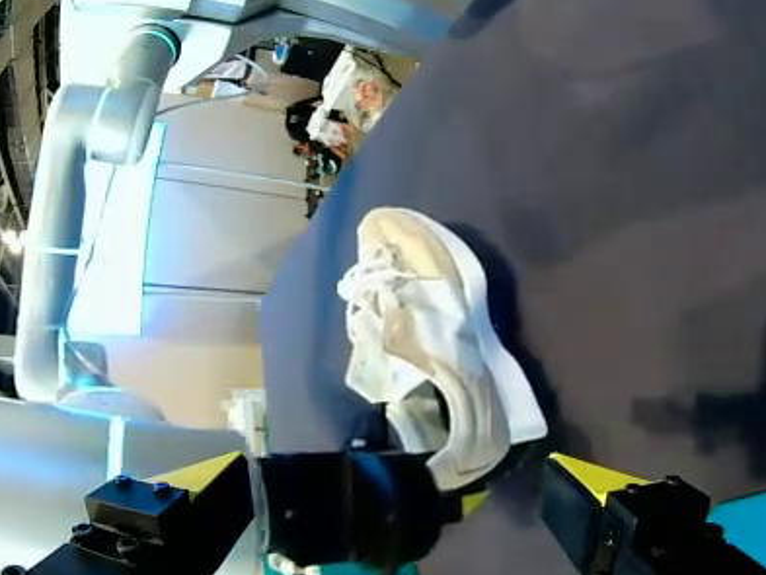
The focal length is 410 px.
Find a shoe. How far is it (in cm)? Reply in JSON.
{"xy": [431, 344], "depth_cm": 31.7}
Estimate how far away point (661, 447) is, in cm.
25.1
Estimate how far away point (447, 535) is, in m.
0.447
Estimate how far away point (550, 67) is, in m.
0.354
